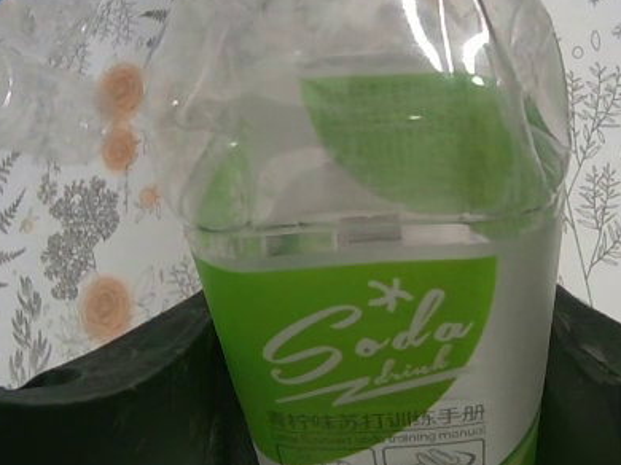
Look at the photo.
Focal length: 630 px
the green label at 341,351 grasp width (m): 0.035
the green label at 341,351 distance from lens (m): 0.083
